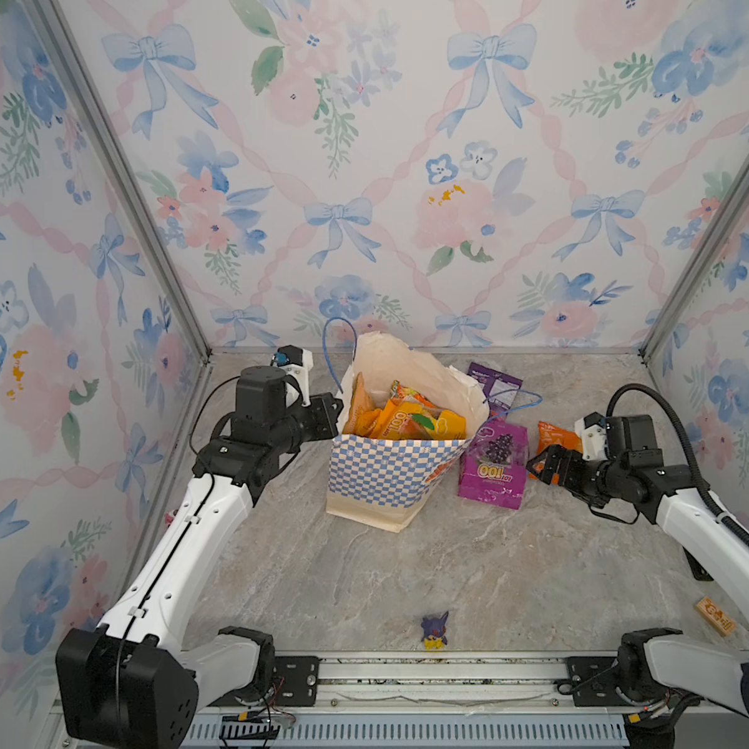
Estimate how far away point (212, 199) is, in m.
0.950
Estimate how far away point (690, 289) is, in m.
1.077
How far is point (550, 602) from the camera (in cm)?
83.8
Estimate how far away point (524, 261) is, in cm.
107.3
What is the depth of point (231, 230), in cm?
100.3
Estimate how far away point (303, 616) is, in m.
0.822
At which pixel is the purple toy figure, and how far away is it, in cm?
(434, 629), 75.8 cm
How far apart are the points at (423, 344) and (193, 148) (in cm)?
67.6
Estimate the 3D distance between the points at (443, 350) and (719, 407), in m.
0.642
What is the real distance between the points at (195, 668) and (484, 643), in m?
0.486
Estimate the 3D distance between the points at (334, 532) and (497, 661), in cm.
36.9
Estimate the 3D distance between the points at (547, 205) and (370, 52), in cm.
44.2
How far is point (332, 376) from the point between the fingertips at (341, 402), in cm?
4.6
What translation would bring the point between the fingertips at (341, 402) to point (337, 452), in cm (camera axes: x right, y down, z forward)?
-0.1, 8.1, -3.1
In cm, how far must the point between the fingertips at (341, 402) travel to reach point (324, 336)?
11.5
